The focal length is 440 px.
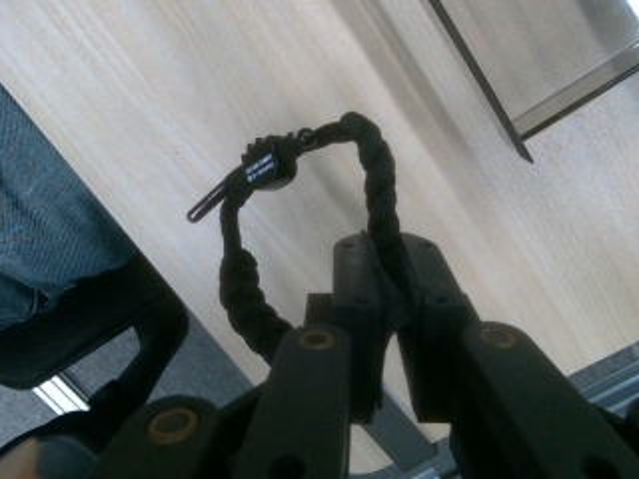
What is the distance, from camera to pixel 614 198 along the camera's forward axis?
0.527 feet

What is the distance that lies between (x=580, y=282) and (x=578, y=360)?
3.7 centimetres

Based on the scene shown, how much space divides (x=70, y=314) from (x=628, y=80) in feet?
1.331

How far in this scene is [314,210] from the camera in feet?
0.594

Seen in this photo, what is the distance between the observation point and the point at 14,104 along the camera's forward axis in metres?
0.223

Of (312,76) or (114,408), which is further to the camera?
(114,408)

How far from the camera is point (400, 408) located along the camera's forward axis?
0.663 ft

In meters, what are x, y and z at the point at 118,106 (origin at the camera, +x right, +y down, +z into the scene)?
(-0.082, -0.054, 0.181)

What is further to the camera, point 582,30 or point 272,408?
point 582,30

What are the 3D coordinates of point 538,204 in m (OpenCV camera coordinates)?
(0.086, -0.014, 0.166)

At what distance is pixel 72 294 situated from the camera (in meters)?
0.363

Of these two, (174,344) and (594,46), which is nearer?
(594,46)

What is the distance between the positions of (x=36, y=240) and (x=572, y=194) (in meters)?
0.264

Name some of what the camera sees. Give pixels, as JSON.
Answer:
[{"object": "clear box", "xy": [600, 50]}, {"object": "small black tag", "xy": [260, 168]}]

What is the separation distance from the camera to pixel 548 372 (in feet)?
0.198

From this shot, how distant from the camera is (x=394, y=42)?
158 millimetres

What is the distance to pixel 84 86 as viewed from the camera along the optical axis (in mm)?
181

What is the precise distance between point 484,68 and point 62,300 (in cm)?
36.2
